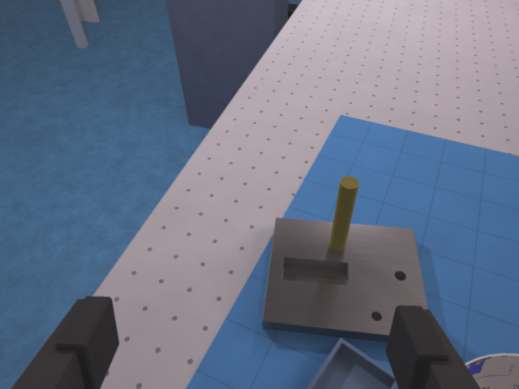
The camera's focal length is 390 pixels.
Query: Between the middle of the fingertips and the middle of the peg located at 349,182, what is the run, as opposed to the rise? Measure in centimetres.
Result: 14.7 cm.
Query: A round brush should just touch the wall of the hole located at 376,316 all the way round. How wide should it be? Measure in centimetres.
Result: 0.7 cm.
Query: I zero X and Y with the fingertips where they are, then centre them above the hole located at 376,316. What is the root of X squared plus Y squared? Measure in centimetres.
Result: 10.7 cm.
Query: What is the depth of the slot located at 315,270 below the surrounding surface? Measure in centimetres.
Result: 0.9 cm.
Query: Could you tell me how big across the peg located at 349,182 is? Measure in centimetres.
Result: 1.2 cm.
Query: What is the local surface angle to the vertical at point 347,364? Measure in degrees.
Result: 90°.
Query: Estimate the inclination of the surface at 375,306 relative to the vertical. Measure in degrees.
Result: 90°.
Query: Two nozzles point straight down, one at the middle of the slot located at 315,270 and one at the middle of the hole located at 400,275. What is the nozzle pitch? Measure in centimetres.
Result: 6.1 cm.
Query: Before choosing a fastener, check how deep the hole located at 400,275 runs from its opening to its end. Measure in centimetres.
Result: 0.7 cm.
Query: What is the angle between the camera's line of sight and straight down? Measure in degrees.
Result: 44°.
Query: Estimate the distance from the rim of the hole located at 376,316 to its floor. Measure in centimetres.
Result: 0.6 cm.
